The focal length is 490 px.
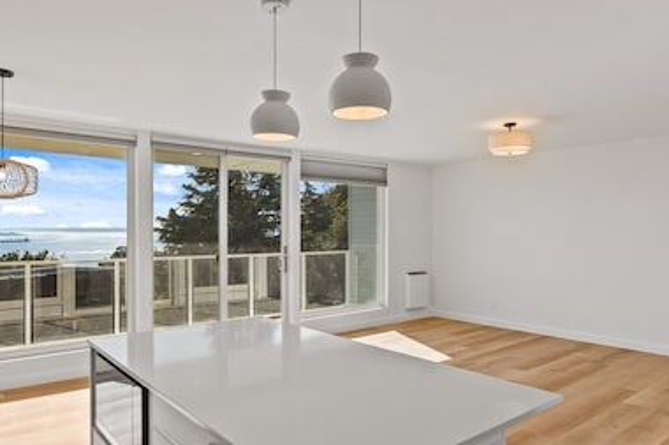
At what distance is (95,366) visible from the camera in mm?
2096

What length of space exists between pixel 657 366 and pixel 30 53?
5674 millimetres

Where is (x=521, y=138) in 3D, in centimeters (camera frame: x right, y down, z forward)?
(171, -77, 460)

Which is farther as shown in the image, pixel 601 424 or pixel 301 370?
pixel 601 424

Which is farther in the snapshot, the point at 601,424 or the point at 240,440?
the point at 601,424

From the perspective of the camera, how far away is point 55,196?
4.39 meters

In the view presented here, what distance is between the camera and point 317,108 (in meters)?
3.94

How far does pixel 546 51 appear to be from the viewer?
109 inches

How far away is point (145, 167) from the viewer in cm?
463

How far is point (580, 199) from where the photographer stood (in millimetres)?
5838

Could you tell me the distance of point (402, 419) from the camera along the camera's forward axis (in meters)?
1.29

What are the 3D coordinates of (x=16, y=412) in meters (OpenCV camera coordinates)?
(-2.30, 1.38, 3.41)

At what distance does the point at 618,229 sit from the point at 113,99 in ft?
17.1

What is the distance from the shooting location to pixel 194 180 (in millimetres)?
5050

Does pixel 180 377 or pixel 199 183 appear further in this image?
pixel 199 183

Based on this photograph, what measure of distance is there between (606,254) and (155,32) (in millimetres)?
5228

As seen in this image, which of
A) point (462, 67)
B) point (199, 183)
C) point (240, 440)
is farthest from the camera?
point (199, 183)

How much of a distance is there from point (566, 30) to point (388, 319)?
485 cm

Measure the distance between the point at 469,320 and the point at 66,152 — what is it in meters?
5.35

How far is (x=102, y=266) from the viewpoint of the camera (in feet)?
15.4

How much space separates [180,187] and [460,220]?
3.94 metres

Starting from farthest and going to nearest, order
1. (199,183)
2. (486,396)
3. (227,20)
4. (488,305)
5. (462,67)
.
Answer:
(488,305), (199,183), (462,67), (227,20), (486,396)

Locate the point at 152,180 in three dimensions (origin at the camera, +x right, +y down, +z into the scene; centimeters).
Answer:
(-178, -41, 469)
